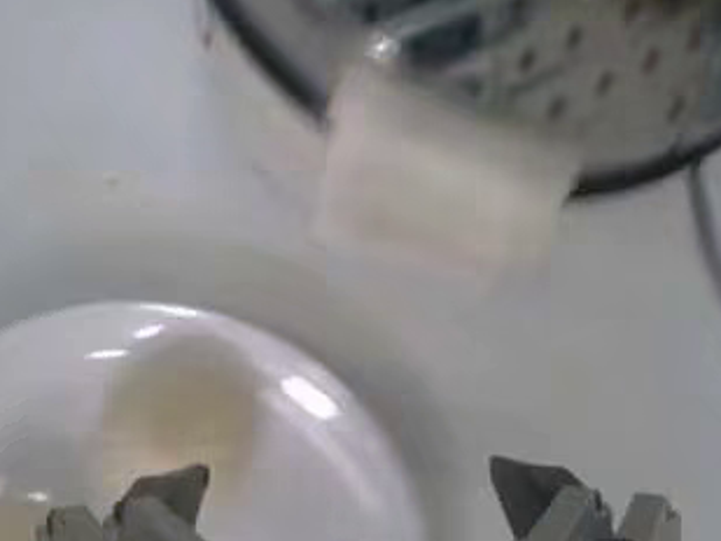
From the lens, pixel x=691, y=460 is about 0.458 m away.
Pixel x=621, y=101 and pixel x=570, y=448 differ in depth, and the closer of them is pixel x=621, y=101.
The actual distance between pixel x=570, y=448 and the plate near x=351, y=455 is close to 0.134 m.
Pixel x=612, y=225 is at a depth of 0.480 m.
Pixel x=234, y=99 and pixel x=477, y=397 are 0.224 m apart.
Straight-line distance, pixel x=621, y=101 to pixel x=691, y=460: 0.243 m.
